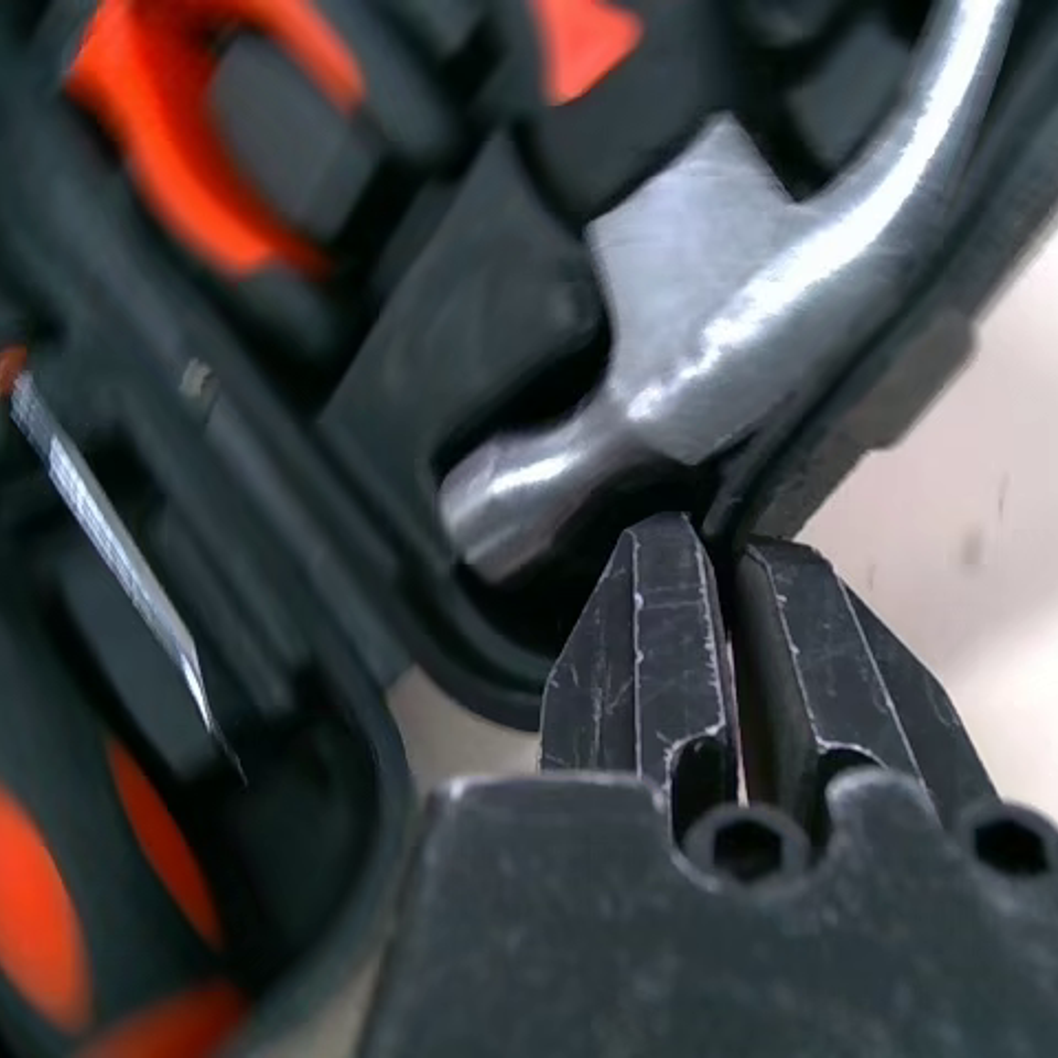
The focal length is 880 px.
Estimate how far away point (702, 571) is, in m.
0.083
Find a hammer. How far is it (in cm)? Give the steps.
Position in the image: (772, 309)
Edge pixels: (448, 536), (1008, 41)
Apparent size = sqrt((1008 - 448)^2 + (536 - 41)^2) = 747 px
True size ≈ 8.5 cm
Depth = focal length * true size / apparent size = 880 * 8.5 / 747 = 10.0 cm
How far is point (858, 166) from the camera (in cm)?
9.5
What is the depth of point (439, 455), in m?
0.120
